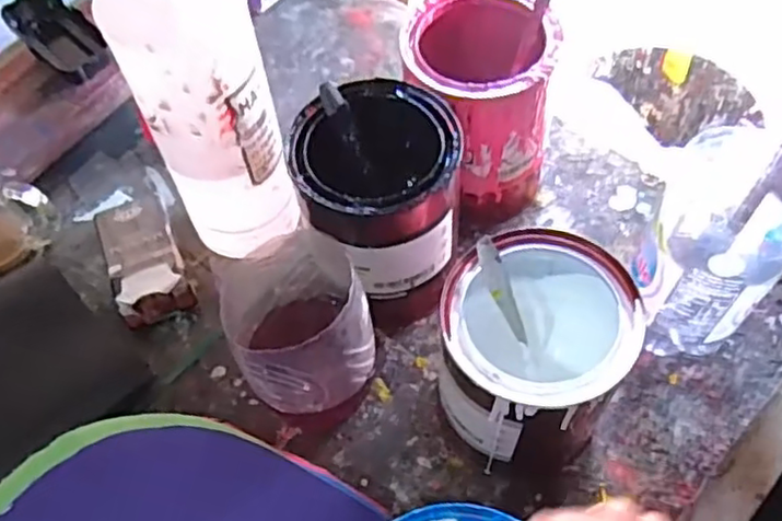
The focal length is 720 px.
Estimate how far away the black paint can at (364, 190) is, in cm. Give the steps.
Edge pixels: (389, 79), (389, 331)
Actual size ≈ 17.6 cm
Size in the image = 331 - 79 = 252 px
Distance from the camera = focal length * actual size / size in the image = 720 * 17.6 / 252 = 50.3 cm
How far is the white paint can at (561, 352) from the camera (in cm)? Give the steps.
Edge pixels: (541, 227), (543, 473)
Actual size ≈ 15.4 cm
Size in the image = sqrt((543 - 541)^2 + (473 - 227)^2) = 246 px
Distance from the camera = focal length * actual size / size in the image = 720 * 15.4 / 246 = 45.1 cm
